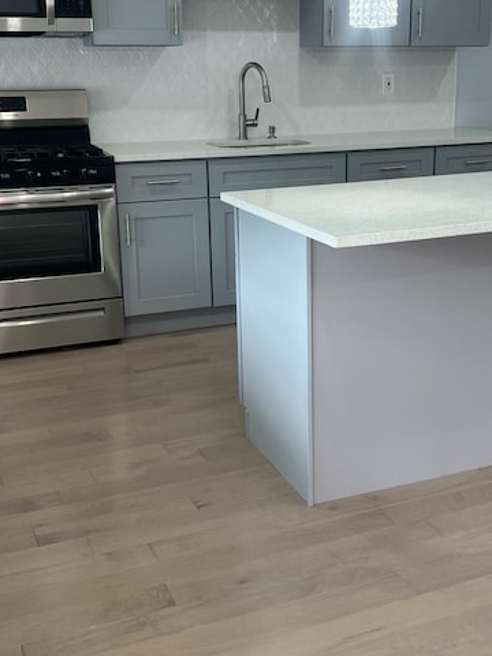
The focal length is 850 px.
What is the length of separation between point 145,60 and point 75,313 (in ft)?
4.78

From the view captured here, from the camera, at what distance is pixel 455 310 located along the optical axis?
2.79m

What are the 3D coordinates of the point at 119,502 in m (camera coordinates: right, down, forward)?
(-0.41, 0.57, 2.85)

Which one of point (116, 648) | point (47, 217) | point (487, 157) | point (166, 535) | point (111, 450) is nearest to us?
point (116, 648)

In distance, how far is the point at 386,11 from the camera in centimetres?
257

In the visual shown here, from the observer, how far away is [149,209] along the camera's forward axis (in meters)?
4.34

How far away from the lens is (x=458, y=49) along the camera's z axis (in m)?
5.27

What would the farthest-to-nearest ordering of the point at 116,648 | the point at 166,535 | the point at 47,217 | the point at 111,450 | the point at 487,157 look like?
the point at 487,157 → the point at 47,217 → the point at 111,450 → the point at 166,535 → the point at 116,648

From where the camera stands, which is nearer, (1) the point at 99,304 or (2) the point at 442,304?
(2) the point at 442,304

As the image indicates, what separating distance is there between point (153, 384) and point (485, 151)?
2.49 metres

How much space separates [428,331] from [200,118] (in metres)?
2.55

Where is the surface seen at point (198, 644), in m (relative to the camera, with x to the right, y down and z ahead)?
(-0.11, 0.77, 2.15)

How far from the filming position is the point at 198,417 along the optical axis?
11.4ft

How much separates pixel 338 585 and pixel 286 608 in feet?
0.57

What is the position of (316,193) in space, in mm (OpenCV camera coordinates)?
(243, -465, 2923)

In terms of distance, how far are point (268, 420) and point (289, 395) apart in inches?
9.4

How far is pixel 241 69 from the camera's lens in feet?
15.9

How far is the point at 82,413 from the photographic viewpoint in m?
3.58

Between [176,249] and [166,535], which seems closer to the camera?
[166,535]

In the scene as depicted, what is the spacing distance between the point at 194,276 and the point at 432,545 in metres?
2.34

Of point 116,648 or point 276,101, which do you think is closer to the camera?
point 116,648

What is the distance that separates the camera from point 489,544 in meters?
2.50

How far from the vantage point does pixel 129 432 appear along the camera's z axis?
337 centimetres
